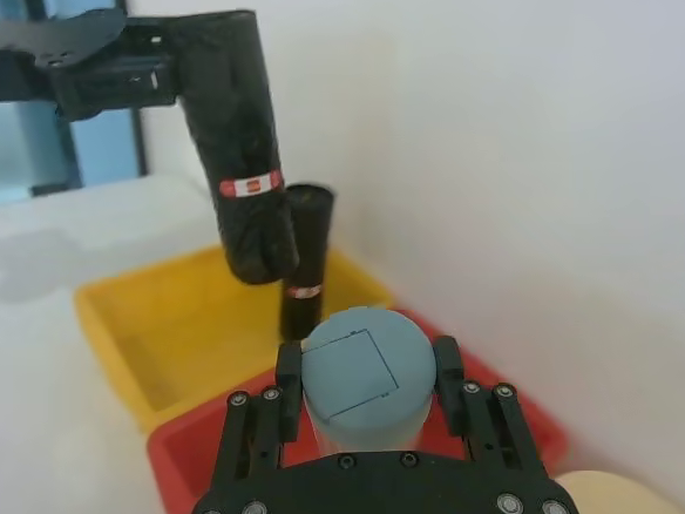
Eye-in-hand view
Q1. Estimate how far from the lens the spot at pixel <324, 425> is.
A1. 15.8 cm

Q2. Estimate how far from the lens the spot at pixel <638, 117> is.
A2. 24.9 cm

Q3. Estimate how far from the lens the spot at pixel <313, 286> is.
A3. 42.4 cm

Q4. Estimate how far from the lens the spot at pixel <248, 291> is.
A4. 52.3 cm

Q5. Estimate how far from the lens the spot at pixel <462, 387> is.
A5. 15.4 cm

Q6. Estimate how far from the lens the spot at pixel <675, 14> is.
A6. 22.4 cm

